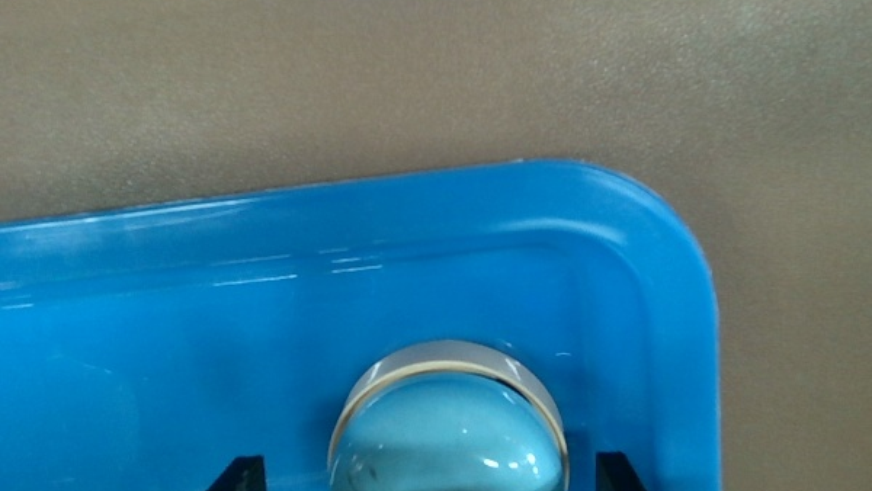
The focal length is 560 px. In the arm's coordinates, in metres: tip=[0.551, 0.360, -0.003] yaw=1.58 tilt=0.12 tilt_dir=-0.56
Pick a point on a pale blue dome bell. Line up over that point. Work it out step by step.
Pale blue dome bell: at (448, 469)
Where the gripper would land: (431, 464)
Error right in the image ≈ 0.009 m
Error up in the image ≈ 0.022 m
Image right, in the arm's axes = (cos(yaw), sin(yaw)) = (cos(1.58), sin(1.58)) = (-0.009, 1.000)
Image up, in the arm's axes = (-sin(yaw), cos(yaw)) = (-1.000, -0.009)
Move = error right × image right + error up × image up = 0.009 × (-0.009, 1.000) + 0.022 × (-1.000, -0.009) = (-0.022, 0.009) m
New position = tip + move = (0.551, 0.360) + (-0.022, 0.009) = (0.529, 0.369) m
Length of the move = √((-0.022)² + 0.009²) = 0.024 m
Lined up before the move (within 0.02 m)? 0.024 ≥ 0.02, so no
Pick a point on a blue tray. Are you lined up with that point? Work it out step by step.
Blue tray: at (654, 243)
Where the gripper would land: (431, 464)
Error right in the image ≈ 0.052 m
Error up in the image ≈ 0.072 m
Image right, in the arm's axes = (cos(yaw), sin(yaw)) = (cos(1.58), sin(1.58)) = (-0.009, 1.000)
Image up, in the arm's axes = (-sin(yaw), cos(yaw)) = (-1.000, -0.009)
Move = error right × image right + error up × image up = 0.052 × (-0.009, 1.000) + 0.072 × (-1.000, -0.009) = (-0.072, 0.051) m
New position = tip + move = (0.551, 0.360) + (-0.072, 0.051) = (0.479, 0.411) m
Length of the move = √((-0.072)² + 0.051²) = 0.088 m
Lined up (within 0.02 m)? 0.088 ≥ 0.02, so no
